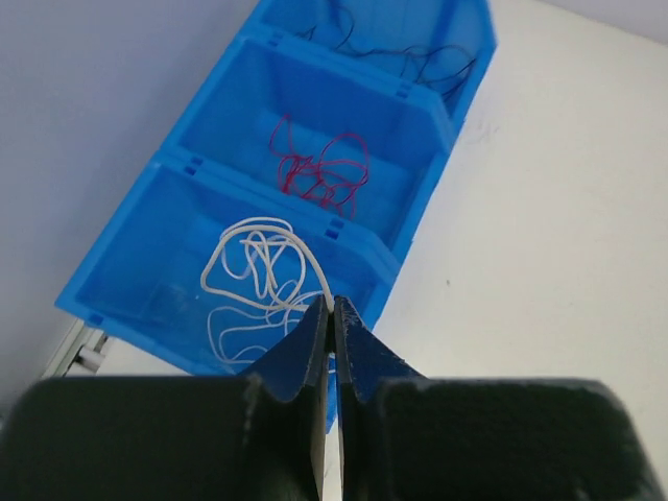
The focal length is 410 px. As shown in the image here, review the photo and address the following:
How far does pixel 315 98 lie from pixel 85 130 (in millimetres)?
223

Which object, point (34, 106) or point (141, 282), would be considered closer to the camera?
point (34, 106)

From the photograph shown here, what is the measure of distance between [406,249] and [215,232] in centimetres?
20.9

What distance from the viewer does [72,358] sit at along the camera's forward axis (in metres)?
0.430

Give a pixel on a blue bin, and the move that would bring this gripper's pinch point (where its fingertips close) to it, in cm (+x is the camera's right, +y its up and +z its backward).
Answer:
(418, 119), offset (7.9, 14.8, -23.8)

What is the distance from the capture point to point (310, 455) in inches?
2.23

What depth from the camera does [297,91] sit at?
1.422 ft

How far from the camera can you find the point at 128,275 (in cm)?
37.4

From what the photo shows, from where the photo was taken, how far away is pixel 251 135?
1.578 ft

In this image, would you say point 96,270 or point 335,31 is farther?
point 335,31

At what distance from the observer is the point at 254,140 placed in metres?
0.483

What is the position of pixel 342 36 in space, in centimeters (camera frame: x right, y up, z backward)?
(0.8, 28.3, -52.1)

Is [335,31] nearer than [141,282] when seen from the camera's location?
No

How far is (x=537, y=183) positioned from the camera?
0.475 m

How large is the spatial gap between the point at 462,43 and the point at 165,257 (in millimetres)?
405

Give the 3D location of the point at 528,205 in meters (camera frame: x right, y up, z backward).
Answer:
(0.219, 0.059, -0.466)

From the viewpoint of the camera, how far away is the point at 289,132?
1.590ft

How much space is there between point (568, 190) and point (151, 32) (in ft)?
1.574
